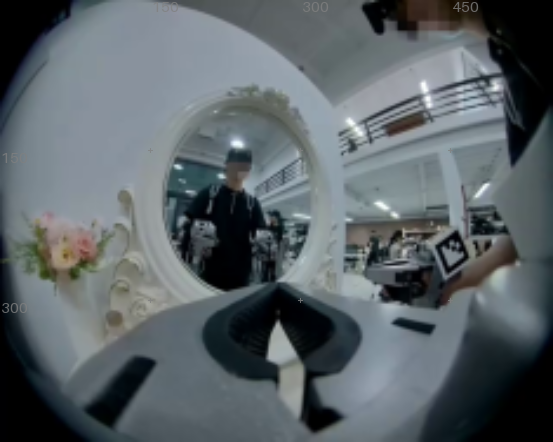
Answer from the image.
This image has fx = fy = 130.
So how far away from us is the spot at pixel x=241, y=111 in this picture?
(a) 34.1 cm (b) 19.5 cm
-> (a) 34.1 cm
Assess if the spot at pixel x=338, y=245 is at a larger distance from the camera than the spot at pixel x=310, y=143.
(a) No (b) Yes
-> (b) Yes
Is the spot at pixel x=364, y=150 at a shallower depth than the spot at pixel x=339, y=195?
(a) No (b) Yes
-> (a) No
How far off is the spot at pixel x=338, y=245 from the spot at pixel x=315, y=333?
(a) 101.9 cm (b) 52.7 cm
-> (b) 52.7 cm
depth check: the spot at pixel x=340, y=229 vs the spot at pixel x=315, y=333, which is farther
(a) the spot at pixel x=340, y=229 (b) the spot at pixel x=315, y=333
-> (a) the spot at pixel x=340, y=229
